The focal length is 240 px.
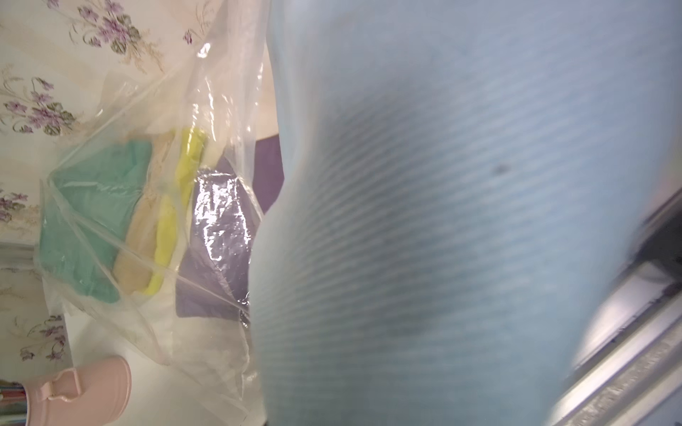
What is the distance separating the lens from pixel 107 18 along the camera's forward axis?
1.372ft

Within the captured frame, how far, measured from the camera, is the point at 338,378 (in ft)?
0.199

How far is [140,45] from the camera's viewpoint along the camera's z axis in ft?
1.519

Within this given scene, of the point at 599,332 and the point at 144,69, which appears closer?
the point at 599,332

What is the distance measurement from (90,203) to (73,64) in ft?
0.816

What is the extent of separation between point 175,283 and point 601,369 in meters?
0.529

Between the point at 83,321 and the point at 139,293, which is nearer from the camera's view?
the point at 139,293

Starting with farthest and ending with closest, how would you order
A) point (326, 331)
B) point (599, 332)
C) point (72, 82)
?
point (72, 82)
point (599, 332)
point (326, 331)

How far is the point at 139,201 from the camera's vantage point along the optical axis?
1.279ft

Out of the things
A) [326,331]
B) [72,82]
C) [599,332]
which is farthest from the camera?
[72,82]

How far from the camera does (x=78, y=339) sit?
0.467 m

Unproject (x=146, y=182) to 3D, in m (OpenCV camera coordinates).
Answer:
(-0.316, -0.043, 0.396)

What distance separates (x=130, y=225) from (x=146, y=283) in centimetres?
9.1

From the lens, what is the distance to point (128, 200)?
1.273ft

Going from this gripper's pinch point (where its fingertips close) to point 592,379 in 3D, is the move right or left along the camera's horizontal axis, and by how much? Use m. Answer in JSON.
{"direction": "right", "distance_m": 0.231}

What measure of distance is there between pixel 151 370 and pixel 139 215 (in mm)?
237

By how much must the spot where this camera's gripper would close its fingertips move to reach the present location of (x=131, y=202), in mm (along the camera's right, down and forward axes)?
(-334, -62, 293)

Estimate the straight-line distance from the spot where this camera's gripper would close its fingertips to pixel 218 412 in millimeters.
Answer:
358

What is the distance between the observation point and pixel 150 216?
15.33 inches

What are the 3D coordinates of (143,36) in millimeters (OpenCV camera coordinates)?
(-373, -314, 459)

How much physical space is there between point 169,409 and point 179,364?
0.199 feet

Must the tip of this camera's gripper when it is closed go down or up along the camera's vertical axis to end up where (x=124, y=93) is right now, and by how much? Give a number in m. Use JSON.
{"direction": "up", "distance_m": 0.275}

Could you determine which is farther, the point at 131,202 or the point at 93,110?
the point at 93,110

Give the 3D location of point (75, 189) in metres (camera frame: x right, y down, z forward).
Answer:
(-0.430, -0.031, 0.392)

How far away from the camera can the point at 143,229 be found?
1.269ft

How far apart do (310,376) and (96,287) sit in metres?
0.488

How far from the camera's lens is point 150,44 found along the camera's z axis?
18.53 inches
